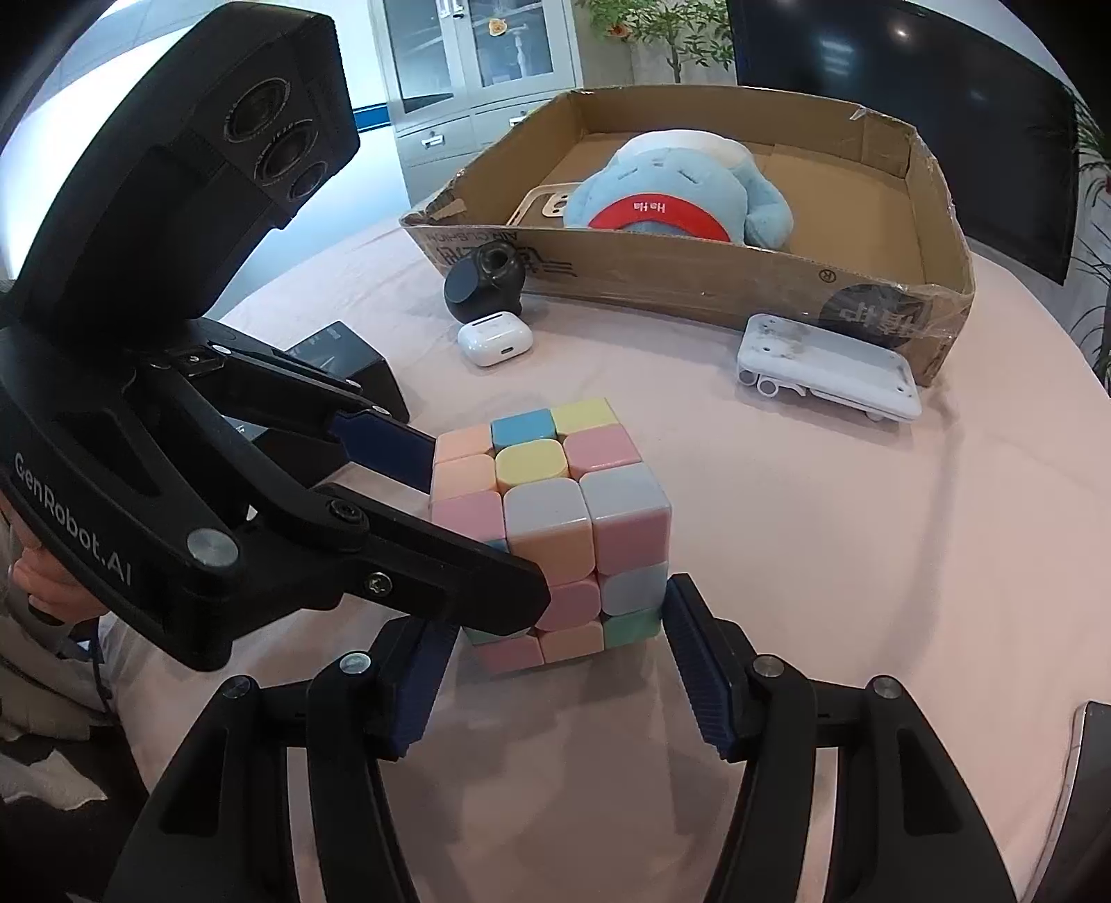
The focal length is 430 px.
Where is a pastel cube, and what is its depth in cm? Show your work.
Position in the image: (626, 503)
Opposite edges: (618, 467), (640, 567)
Span in the image = sqrt((640 - 618)^2 + (567 - 467)^2) = 102 px
Real span ≈ 2.4 cm
Depth = focal length * real span / span in the image = 430 * 2.4 / 102 = 10.1 cm
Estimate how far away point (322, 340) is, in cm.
23.0
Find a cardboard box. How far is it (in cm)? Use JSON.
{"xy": [873, 264], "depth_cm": 24.9}
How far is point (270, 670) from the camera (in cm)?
12.7
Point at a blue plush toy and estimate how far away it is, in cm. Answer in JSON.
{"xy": [680, 180], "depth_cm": 21.7}
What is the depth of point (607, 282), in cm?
27.1
